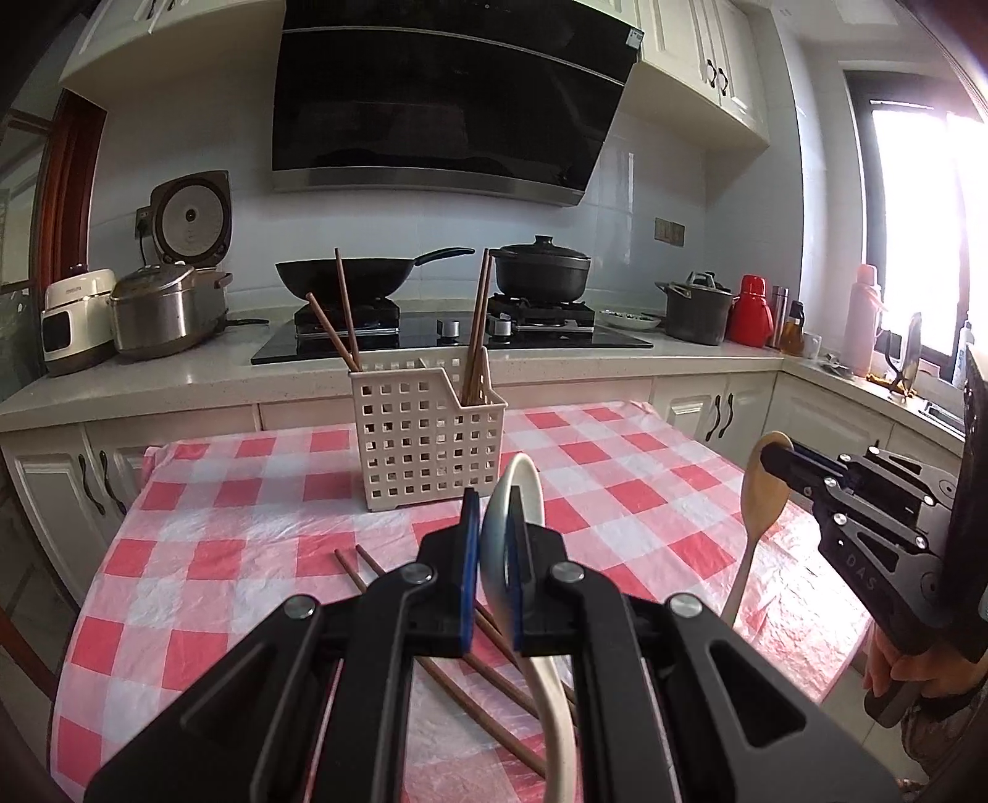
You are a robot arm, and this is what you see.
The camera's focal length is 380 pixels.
Operator: Rebuilding this photo as paper cutout layers, should the wok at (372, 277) be placed in front of the white lattice caddy?
Robot: No.
Operator: If this photo were flipped upside down, would the white lattice caddy appear below the wok?
Robot: No.
